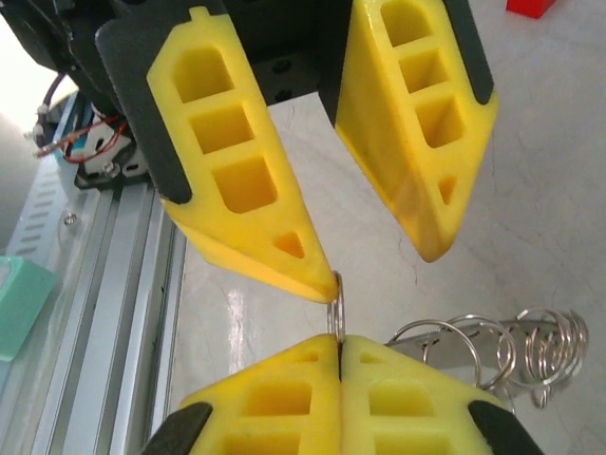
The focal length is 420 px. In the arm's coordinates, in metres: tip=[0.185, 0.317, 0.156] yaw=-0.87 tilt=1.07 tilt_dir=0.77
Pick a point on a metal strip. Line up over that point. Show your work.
Metal strip: pixel (92, 417)
Where the gripper would land: (375, 433)
Offset right in the picture: about -0.164 m
Offset up in the picture: about 0.012 m
Picture right, in the arm's axes = (cos(yaw), sin(yaw)) = (cos(-0.87), sin(-0.87)) = (0.645, -0.764)
Picture up, in the arm's axes = (-sin(yaw), cos(yaw)) = (0.764, 0.645)
Move = offset right * picture right + offset up * picture up = -0.164 * (0.645, -0.764) + 0.012 * (0.764, 0.645) = (-0.097, 0.133) m
Goal = tip + move = (0.185, 0.317) + (-0.097, 0.133) = (0.088, 0.450) m
Length of the move = sqrt((-0.097)^2 + 0.133^2) = 0.165 m
Lined up before moving (within 0.02 m)? 0.165 >= 0.02, so no
